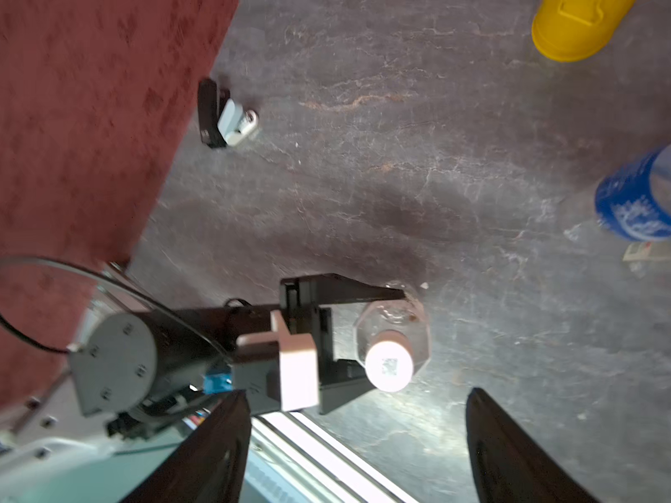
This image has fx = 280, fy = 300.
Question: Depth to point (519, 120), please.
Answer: Approx. 13.9 in

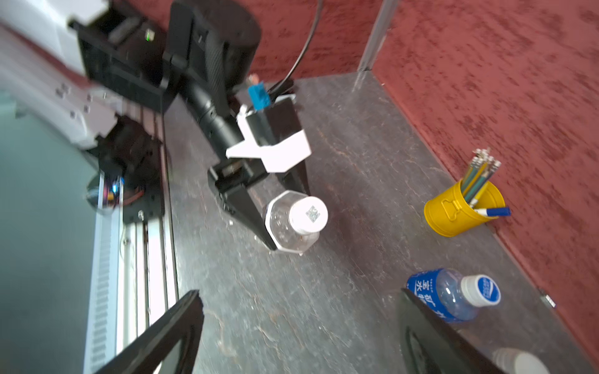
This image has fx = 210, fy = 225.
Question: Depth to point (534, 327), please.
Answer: Approx. 16.8 in

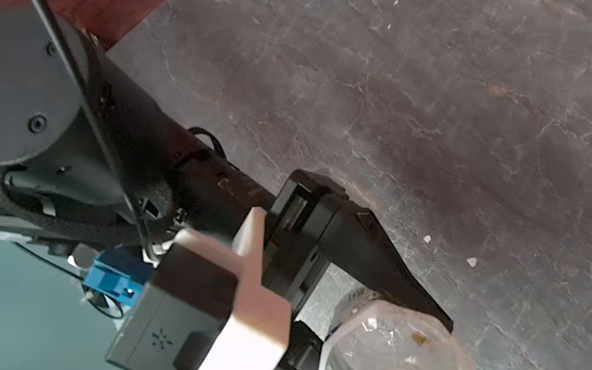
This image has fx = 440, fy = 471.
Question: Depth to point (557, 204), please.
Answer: Approx. 15.2 in

